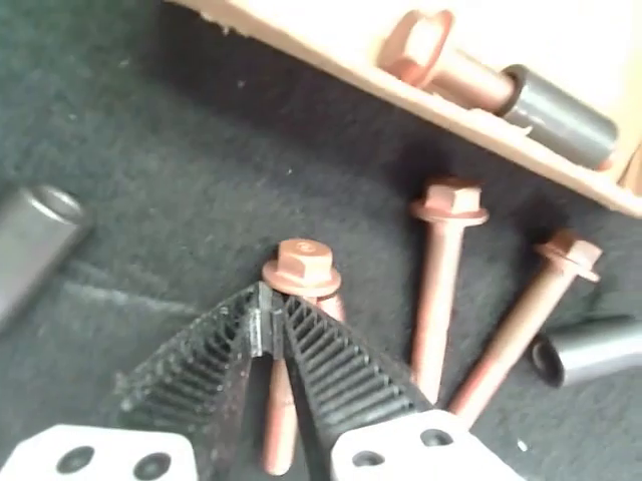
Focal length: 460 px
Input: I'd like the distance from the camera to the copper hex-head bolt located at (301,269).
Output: About 4.5 inches.
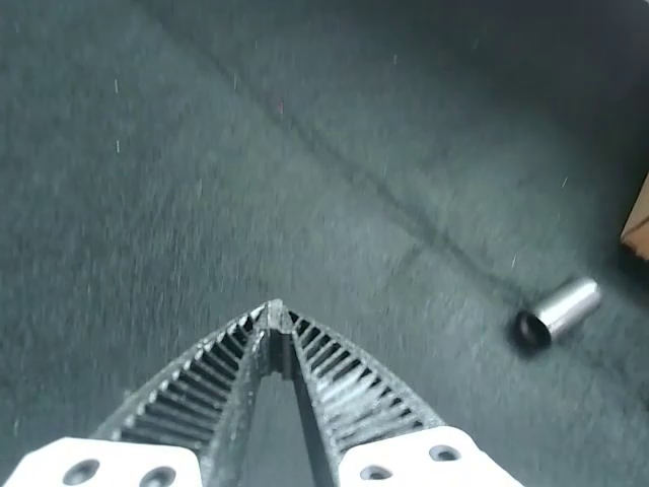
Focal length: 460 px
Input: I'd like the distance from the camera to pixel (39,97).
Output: About 8.6 inches.
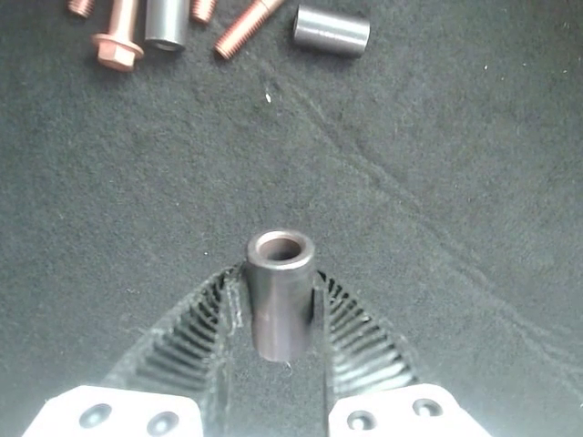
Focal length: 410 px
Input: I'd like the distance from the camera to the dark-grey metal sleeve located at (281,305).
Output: About 4.6 inches.
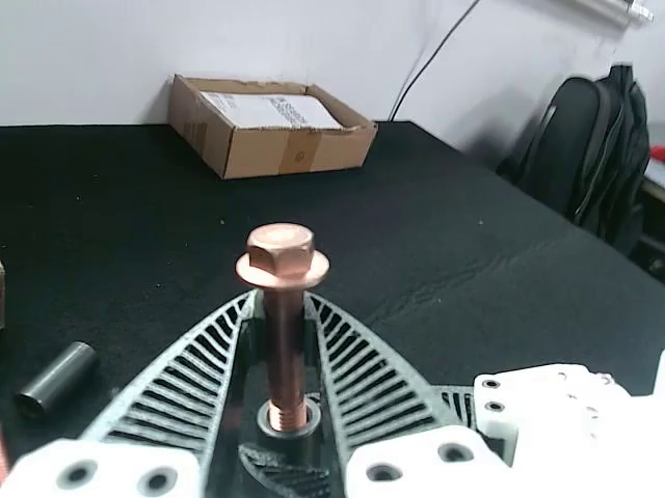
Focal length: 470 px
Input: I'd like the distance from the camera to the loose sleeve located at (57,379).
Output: About 11.0 inches.
